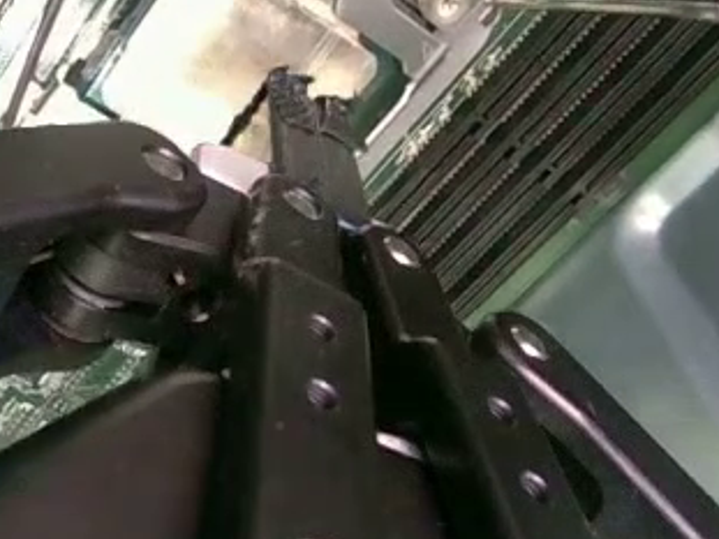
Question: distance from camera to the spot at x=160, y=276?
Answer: 109 millimeters

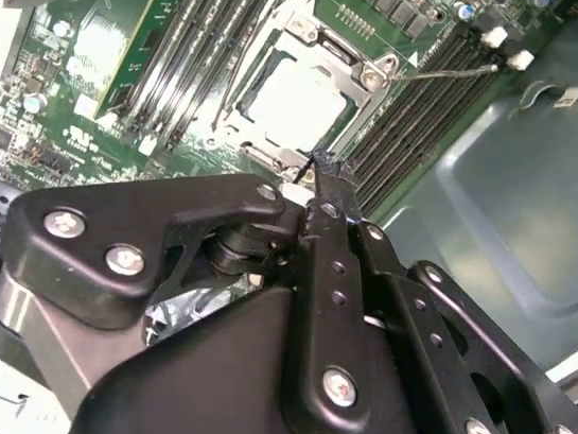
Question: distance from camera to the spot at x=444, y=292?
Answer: 110 millimeters

